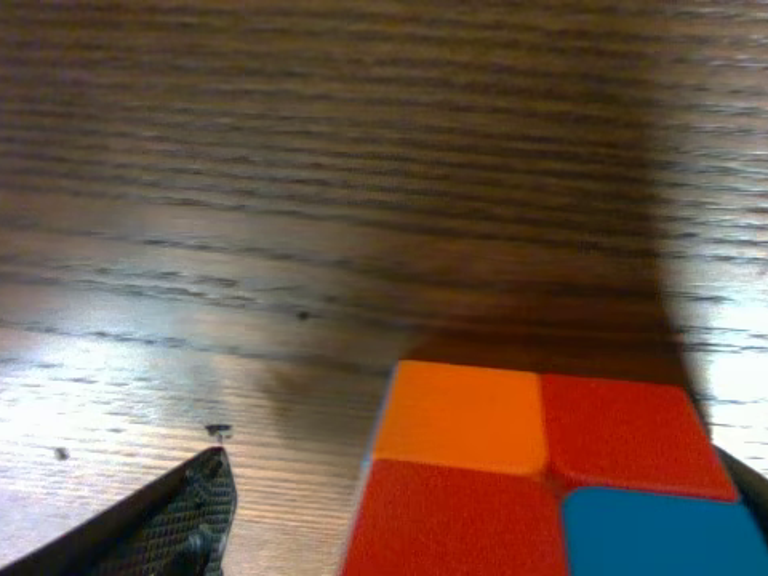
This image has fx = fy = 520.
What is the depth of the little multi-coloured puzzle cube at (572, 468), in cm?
7.2
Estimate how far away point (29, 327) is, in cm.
9.7
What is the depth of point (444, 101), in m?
0.07
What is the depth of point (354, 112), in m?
0.07
